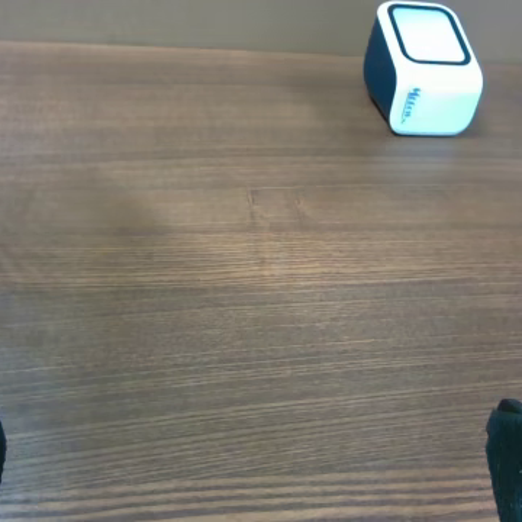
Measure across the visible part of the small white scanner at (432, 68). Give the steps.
True size ~ 11.4 cm
Opposite edges: (364, 68), (479, 68)
Size in the image = 479 - 364 = 115 px
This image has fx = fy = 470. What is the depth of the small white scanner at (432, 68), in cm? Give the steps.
Distance from the camera = focal length * true size / size in the image = 470 * 11.4 / 115 = 46.6 cm
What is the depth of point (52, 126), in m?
0.413
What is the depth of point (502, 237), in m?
0.367
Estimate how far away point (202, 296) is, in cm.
29.4
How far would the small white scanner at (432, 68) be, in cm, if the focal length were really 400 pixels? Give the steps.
Distance from the camera = focal length * true size / size in the image = 400 * 11.4 / 115 = 39.7 cm
